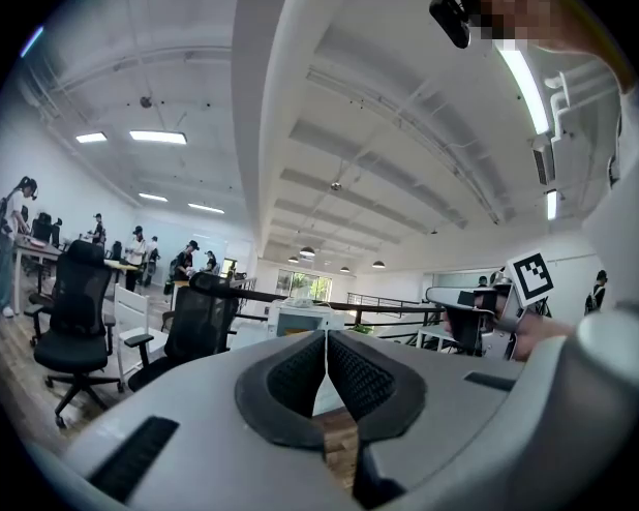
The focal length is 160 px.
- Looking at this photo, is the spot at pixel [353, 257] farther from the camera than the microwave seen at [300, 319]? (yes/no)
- Yes
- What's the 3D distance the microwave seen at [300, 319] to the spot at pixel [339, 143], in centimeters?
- 296.2 centimeters
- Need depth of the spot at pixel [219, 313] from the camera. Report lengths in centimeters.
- 108.0 centimeters
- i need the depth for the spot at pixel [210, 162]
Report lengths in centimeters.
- 330.3 centimeters
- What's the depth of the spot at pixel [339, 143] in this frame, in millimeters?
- 2500 millimeters
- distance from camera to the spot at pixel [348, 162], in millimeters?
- 2837 millimeters
